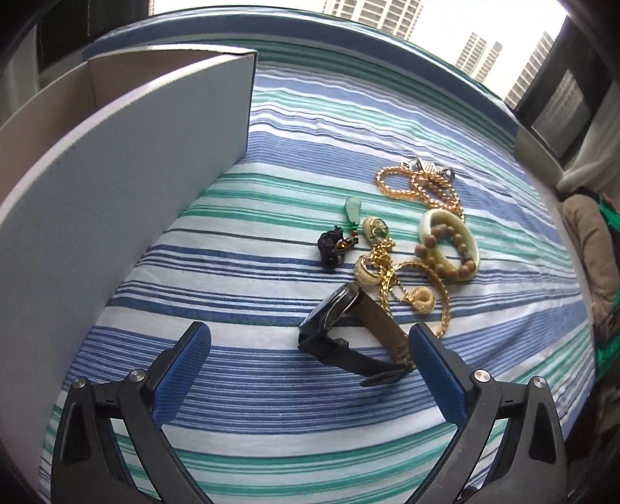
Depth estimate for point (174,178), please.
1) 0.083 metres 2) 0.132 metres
2

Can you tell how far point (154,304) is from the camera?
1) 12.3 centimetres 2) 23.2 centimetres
1

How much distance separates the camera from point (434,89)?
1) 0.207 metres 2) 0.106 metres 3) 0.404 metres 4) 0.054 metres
3

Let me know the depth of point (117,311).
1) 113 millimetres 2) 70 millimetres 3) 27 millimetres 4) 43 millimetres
1

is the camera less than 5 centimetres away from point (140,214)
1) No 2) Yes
1

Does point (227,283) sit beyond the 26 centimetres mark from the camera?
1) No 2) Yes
1

